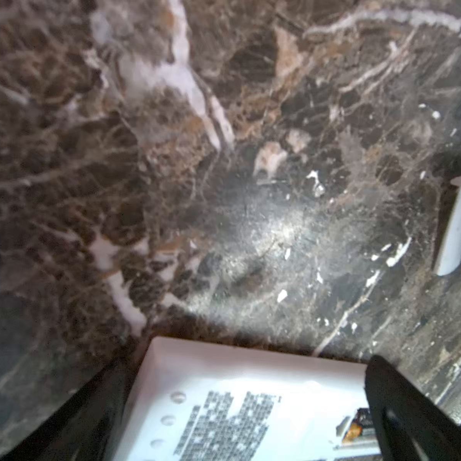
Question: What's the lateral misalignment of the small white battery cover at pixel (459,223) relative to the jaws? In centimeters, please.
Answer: 13.2 to the right

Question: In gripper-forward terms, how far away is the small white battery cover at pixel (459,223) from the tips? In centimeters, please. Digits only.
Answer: 7.6

